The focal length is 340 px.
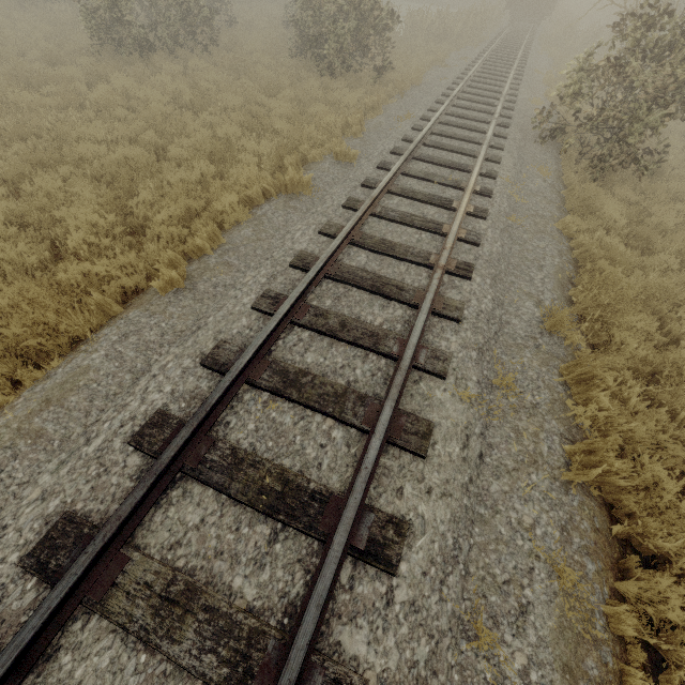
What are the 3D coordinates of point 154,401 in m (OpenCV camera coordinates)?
(-1.85, 0.58, 3.37)

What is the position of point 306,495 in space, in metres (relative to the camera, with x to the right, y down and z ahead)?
(-0.30, 1.28, 2.87)

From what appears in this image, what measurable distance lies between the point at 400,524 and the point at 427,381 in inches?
60.8

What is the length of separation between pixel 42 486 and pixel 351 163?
7.82 meters

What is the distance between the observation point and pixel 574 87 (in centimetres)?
843

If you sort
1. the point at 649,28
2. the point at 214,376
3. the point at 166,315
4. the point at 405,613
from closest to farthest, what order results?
the point at 405,613, the point at 214,376, the point at 166,315, the point at 649,28

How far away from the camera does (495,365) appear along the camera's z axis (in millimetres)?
4203

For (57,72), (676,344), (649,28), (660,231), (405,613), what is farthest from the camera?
(57,72)

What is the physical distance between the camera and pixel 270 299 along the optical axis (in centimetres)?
438

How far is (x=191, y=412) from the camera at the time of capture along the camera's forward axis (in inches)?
131

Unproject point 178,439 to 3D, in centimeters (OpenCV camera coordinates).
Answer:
(-139, 82, 290)

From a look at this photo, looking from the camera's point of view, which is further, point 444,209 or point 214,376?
point 444,209

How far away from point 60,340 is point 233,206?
3.38 m

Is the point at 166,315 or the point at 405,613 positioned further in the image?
the point at 166,315

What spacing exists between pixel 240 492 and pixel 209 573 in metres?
0.57

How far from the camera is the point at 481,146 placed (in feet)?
29.4

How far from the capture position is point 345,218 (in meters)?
5.95

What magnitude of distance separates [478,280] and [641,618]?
401 cm

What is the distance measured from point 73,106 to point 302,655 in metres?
12.6

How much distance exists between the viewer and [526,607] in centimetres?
266

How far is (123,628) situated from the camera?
2.23 meters

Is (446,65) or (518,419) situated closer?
(518,419)

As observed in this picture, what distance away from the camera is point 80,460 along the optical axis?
117 inches
